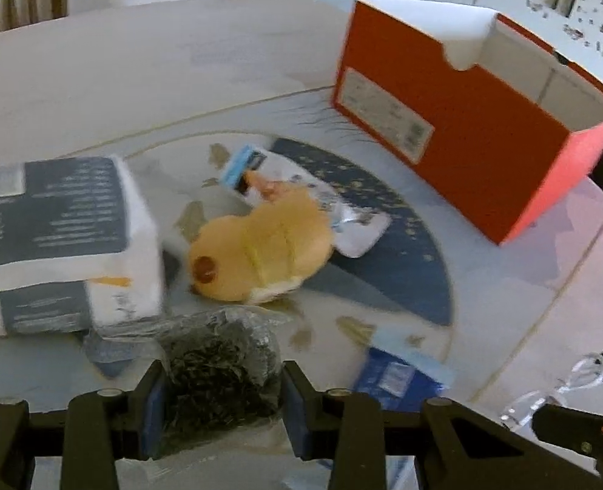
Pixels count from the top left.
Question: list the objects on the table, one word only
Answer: Packages

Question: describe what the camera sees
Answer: A gripper's jaws are around a clear plastic bag of dark flaky stuff over a table with a tan rounded item, some packets, a grey and white package and an open orange-red box.

Question: For this photo, is the point at x=244, y=144 or the point @ x=259, y=247 closer to the camera?
Answer: The point @ x=259, y=247

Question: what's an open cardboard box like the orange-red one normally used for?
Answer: Holding or packaging items

Question: Depth of the point at x=348, y=164 from the viewer?
Answer: 362 millimeters

Question: Are the camera and the white paper pack @ x=41, y=253 separated by more than 300 millimeters? Yes or no?
Answer: No

